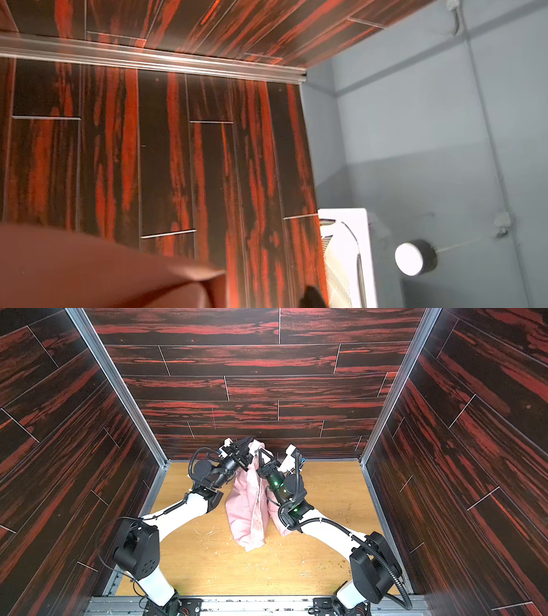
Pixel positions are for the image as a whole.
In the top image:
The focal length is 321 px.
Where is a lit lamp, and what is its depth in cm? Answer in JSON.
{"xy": [413, 257], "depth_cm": 179.6}
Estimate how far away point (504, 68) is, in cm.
222.0
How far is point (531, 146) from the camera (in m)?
2.10
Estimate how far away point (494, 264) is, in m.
2.29
